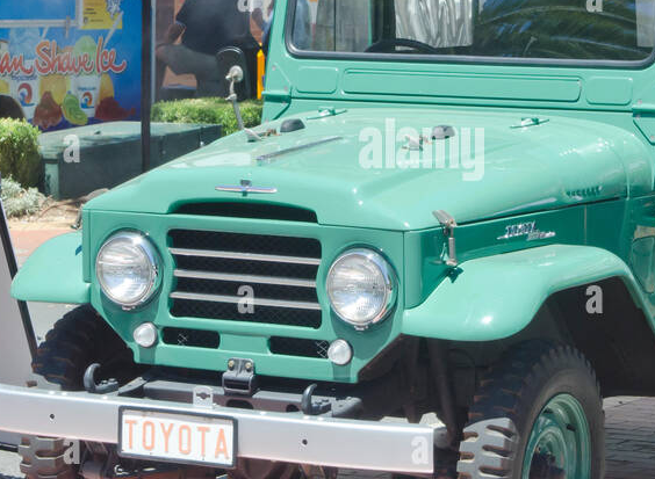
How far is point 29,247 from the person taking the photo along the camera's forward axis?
14.9 meters

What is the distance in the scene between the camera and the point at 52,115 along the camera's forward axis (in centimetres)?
1970

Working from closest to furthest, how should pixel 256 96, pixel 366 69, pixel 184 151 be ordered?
pixel 366 69
pixel 184 151
pixel 256 96

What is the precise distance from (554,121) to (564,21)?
0.44 m

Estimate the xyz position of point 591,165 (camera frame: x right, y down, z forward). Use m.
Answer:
(0.90, -0.25, 6.61)

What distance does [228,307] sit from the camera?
6.26 meters

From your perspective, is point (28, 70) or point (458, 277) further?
point (28, 70)

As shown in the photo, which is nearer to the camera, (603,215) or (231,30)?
(603,215)

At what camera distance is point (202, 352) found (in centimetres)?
629

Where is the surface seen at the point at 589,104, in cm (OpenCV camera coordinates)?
(95, -49, 703)

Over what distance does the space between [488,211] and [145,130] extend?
28.2ft

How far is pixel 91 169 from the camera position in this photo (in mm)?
17708

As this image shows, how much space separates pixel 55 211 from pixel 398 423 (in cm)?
1146

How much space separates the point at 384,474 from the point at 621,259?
1.20m

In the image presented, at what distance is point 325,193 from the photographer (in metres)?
6.04

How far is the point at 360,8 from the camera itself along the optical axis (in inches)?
298

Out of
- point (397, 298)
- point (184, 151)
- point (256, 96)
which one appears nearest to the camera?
point (397, 298)

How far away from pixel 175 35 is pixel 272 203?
50.5 feet

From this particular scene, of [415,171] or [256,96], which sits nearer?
[415,171]

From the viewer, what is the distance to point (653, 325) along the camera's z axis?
6.72 meters

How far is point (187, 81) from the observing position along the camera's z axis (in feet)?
76.3

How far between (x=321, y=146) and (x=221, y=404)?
1007 mm

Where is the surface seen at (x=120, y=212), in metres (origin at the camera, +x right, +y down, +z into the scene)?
(-0.67, -0.09, 6.40)
